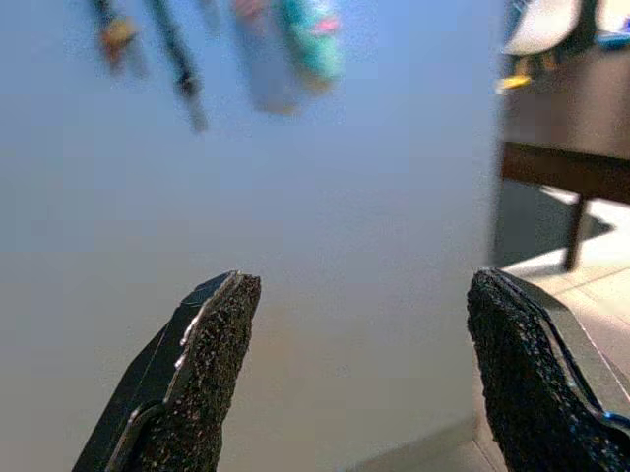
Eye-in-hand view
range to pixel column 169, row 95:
40.3 centimetres
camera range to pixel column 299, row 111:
44.7 centimetres
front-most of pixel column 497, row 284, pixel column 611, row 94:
pixel column 497, row 284
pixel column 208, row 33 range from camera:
38.7 centimetres
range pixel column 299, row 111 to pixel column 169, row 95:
13.7 centimetres
